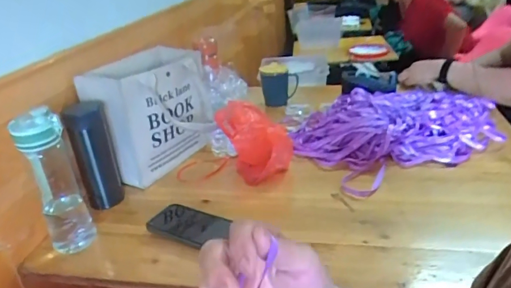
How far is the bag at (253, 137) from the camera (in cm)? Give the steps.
Edges: (230, 100), (266, 180)
True size ≈ 16.9 cm
Apparent size = √((266 - 230)² + (180 - 100)²) = 88 px
Focal length ≈ 410 px
Distance from the camera = focal length · true size / apparent size = 410 · 16.9 / 88 = 78.7 cm
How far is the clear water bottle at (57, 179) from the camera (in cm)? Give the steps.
Edges: (29, 110), (83, 249)
True size ≈ 23.4 cm
Apparent size = √((83 - 29)² + (249 - 110)²) = 149 px
Distance from the camera = focal length · true size / apparent size = 410 · 23.4 / 149 = 64.4 cm
